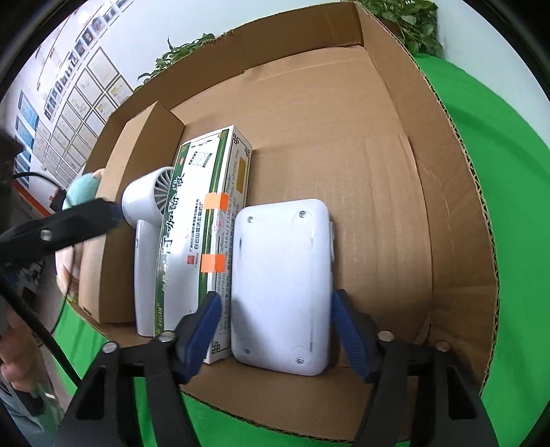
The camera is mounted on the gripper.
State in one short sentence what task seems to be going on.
Items seem to be getting packed into or taken out of an open box with a gripper.
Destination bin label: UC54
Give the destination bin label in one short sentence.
The destination bin label is UC54.
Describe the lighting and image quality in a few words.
Bright, mostly clear, wide-angle distortion
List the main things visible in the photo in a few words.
Cardboard box, white-and-green carton, white rounded object, white fan, brown carton, green cloth, gripper, plants
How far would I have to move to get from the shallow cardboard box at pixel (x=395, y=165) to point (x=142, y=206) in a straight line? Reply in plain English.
21.5 centimetres
